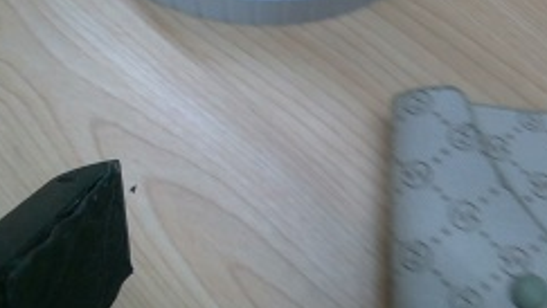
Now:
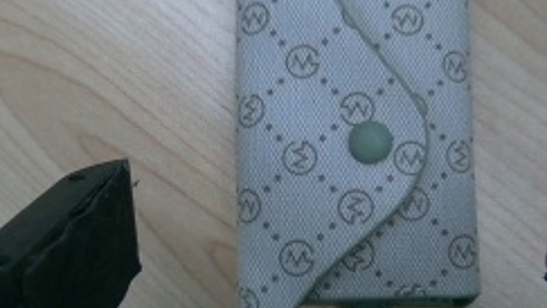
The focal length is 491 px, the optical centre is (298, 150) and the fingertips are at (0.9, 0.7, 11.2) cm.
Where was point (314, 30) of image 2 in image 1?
[473, 189]
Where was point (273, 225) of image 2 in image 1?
out of view
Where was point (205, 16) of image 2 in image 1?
[349, 165]
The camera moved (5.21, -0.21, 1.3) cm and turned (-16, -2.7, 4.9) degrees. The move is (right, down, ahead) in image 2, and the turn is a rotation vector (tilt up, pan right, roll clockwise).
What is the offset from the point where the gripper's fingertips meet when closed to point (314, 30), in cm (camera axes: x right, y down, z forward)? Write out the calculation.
In image 1: (473, 189)
Lens distortion: small
Corrected for the turn = (473, 189) rotated by (16, 2.7, -4.9) degrees = (501, 33)
Parallax in x = 501 - 314 = 187 px
Pixels from centre = 501 - 298 = 203 px
Depth = (focal length * move right - pixels from centre * move ahead) / parallax = (491 * 5.21 - 203 * 1.3) / 187 = (2558.11 - 263.9) / 187 = 2294.21 / 187 = 12.3 cm
Right of the camera = (x - centre x) * depth / focal length = (314 - 298) * 12.3 / 491 = 0.4 cm
Down from the camera = (y - centre y) * depth / focal length = (30 - 150) * 12.3 / 491 = -3.0 cm
Offset = (right, down, depth) - fingertips = (0.4, -3.0, 12.3) - (0.9, 0.7, 11.2) = (-0.5, -3.7, 1.1) cm
Between the fingers? no
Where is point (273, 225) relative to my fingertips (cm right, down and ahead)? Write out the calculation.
In image 1: out of view, so can't triangulate
Depth: about 11.8 cm
Right of the camera = (x - centre x) * depth / focal length = (273 - 298) * 11.8 / 491 = -0.6 cm
Down from the camera = (y - centre y) * depth / focal length = (225 - 150) * 11.8 / 491 = 1.8 cm
Offset = (right, down, depth) - fingertips = (-0.6, 1.8, 11.8) - (0.9, 0.7, 11.2) = (-1.5, 1.1, 0.6) cm
Between the fingers? maybe
